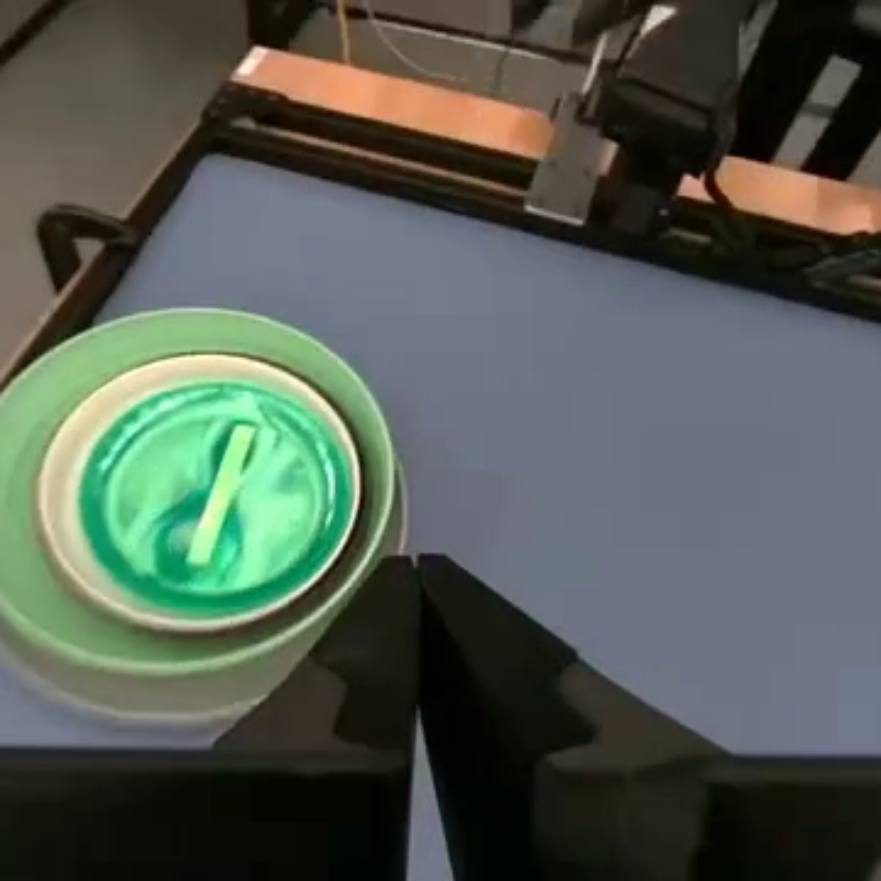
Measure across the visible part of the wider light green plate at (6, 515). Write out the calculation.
True span: about 26.2 cm
Edges: (34, 676), (306, 335)
Span in the image = sqrt((306 - 34)^2 + (676 - 335)^2) = 436 px
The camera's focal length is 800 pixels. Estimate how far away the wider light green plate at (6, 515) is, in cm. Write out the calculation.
Distance from the camera = focal length * true span / span in the image = 800 * 26.2 / 436 = 48.1 cm
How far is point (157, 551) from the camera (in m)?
0.45
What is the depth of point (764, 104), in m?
0.87
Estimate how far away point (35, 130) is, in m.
2.22
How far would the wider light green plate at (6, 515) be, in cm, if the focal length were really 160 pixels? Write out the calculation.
Distance from the camera = focal length * true span / span in the image = 160 * 26.2 / 436 = 9.6 cm
